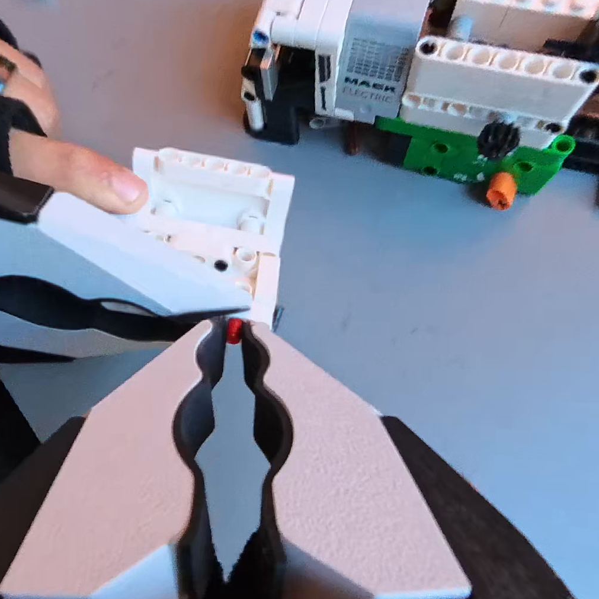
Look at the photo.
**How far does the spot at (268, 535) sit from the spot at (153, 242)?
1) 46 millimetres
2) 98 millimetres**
2

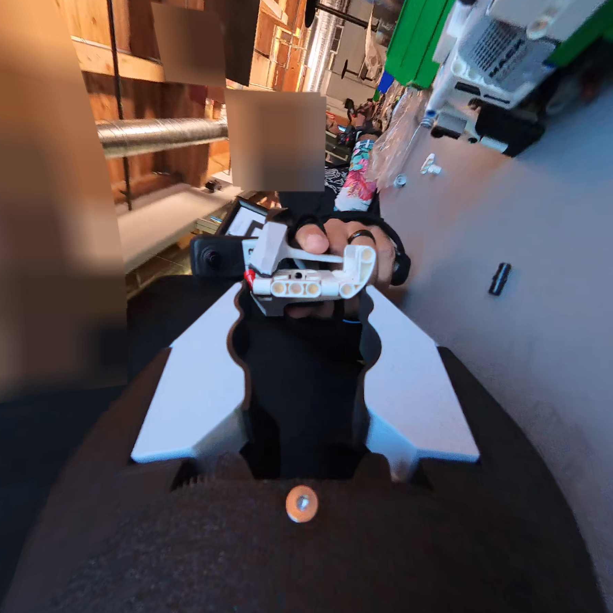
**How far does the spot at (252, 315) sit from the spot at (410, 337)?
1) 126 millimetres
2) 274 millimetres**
2

